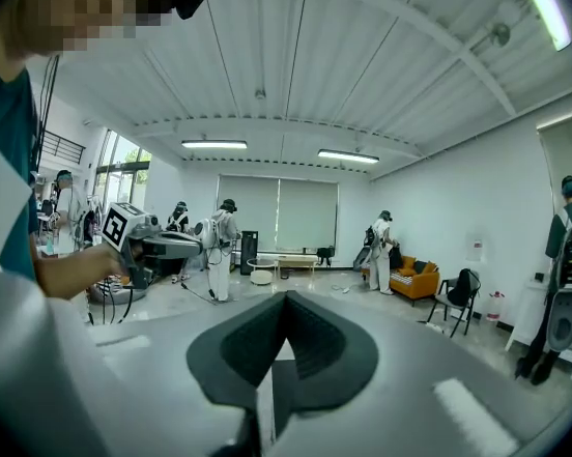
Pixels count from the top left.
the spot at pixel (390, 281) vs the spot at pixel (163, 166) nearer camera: The spot at pixel (390, 281).
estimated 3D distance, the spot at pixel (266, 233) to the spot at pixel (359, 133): 355 cm.
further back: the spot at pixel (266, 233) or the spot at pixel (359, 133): The spot at pixel (266, 233).
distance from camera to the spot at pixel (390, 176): 381 cm.
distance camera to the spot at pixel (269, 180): 460 cm.
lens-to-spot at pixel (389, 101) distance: 150 cm.
